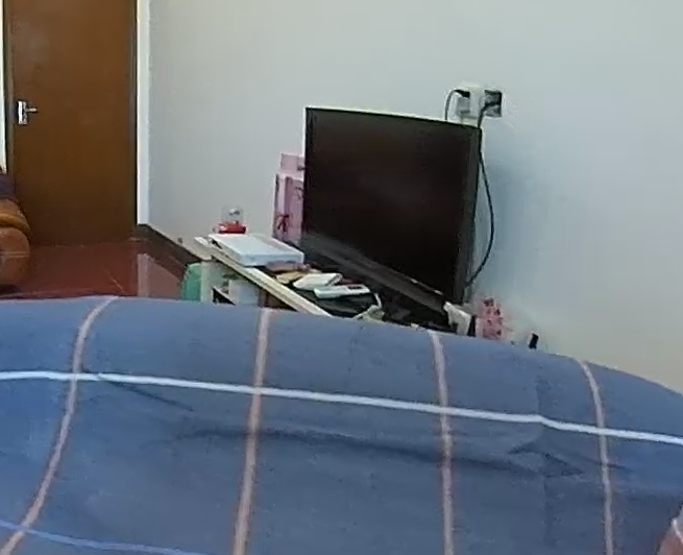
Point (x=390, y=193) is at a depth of 179 centimeters.
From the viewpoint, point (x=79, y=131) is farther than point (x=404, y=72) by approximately 198 centimeters.
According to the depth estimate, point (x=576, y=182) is 144 centimeters from the camera.
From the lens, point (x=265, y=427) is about 28 centimeters away.
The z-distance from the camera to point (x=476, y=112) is 166 centimeters.
